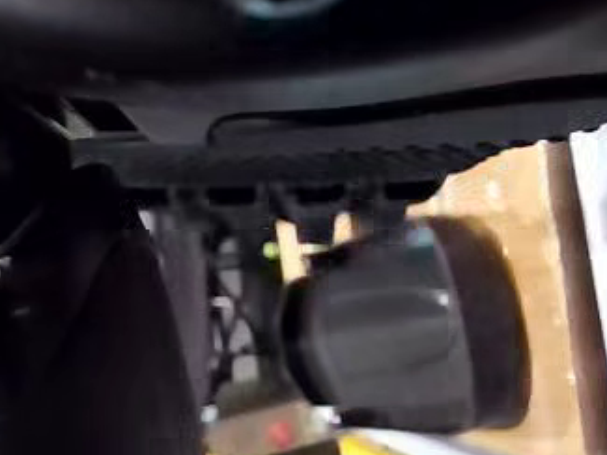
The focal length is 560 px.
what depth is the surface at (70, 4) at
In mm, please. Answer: 50
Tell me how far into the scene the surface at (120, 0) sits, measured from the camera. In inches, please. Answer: 2.0
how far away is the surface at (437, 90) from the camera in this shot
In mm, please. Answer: 65
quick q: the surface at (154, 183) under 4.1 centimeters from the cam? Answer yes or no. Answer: No.
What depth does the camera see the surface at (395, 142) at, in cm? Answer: 7.7
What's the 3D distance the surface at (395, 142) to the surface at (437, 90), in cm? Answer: 1.3
